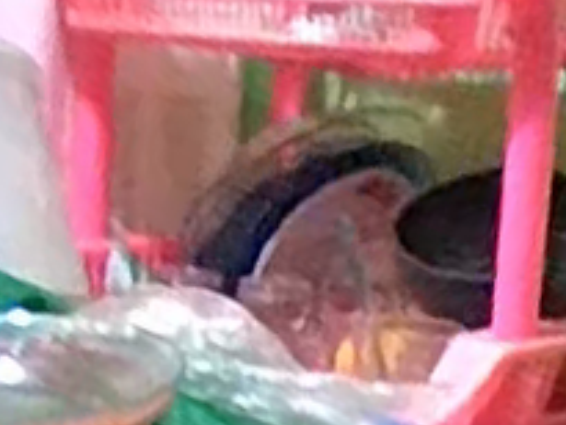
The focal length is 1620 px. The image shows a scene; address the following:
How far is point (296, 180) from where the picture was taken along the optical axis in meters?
1.250

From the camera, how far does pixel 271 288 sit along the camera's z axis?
1219 mm

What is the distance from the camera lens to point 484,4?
96.9 cm

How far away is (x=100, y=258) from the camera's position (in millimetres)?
1198

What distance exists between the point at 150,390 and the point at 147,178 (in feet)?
1.751

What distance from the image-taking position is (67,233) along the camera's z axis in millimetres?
1152

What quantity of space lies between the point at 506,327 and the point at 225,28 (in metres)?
0.301

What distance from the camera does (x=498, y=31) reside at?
38.38 inches

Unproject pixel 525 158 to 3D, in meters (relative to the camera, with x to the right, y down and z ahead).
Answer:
(0.146, -0.032, 0.982)

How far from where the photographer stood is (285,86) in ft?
4.664

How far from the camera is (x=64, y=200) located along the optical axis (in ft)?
3.762

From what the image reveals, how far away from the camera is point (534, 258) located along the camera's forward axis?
3.259ft

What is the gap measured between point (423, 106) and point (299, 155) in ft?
0.367

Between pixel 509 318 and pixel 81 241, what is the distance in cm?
34.5

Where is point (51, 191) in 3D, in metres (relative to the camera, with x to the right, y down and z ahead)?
(-0.163, -0.015, 1.136)

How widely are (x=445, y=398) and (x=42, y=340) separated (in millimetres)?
234

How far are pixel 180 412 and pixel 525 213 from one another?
0.265 meters

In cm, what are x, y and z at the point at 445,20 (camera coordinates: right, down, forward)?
(9.6, -11.3, 96.6)
